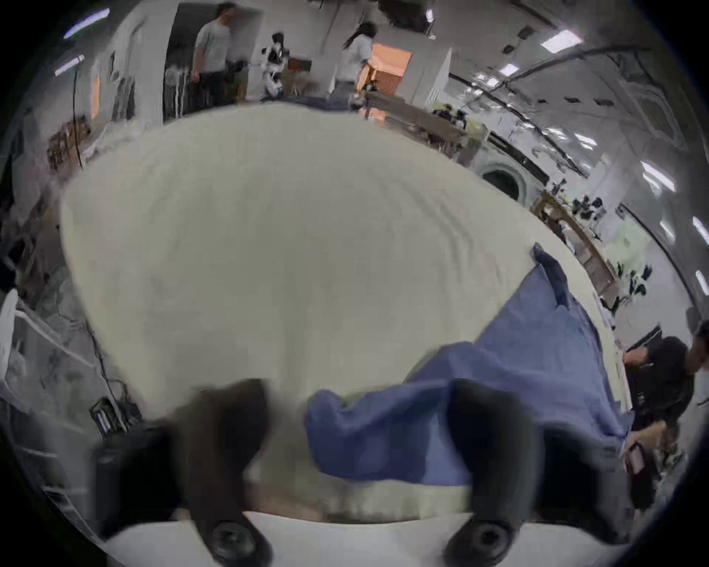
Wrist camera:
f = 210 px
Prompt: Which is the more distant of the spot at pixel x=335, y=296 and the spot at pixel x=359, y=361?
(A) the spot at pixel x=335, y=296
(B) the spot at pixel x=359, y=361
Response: (A) the spot at pixel x=335, y=296

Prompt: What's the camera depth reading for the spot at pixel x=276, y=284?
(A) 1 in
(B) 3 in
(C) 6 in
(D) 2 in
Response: (C) 6 in

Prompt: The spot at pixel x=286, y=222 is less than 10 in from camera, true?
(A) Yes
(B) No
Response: (A) Yes

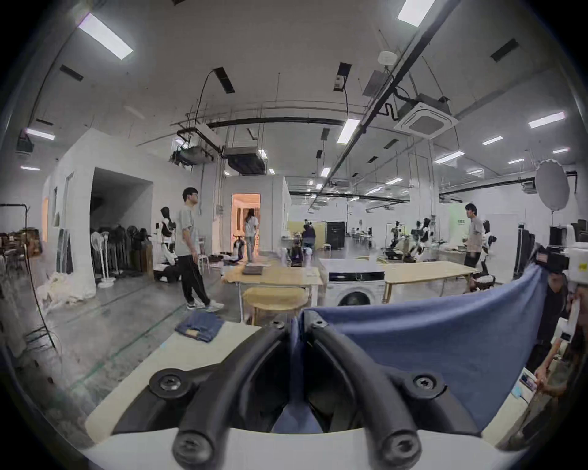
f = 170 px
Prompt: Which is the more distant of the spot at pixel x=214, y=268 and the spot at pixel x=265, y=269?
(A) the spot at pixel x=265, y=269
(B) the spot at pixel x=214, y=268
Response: (B) the spot at pixel x=214, y=268

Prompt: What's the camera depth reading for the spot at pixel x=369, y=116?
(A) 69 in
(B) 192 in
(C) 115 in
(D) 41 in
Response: (C) 115 in

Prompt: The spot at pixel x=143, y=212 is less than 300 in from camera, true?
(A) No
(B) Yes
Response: (B) Yes

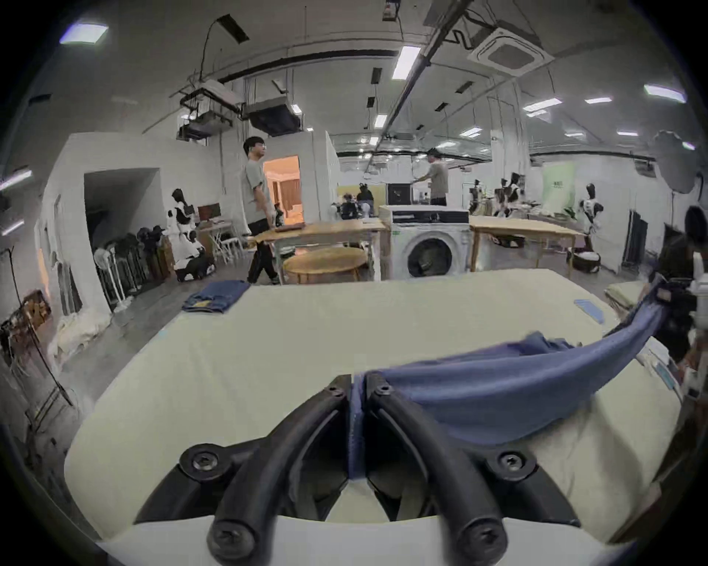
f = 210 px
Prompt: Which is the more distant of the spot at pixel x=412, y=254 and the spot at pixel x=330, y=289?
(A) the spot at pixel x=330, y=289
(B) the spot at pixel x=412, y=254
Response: (B) the spot at pixel x=412, y=254

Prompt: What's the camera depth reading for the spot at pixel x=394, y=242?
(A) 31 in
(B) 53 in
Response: (B) 53 in

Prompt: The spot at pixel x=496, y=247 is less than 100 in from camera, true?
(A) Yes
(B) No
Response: (B) No

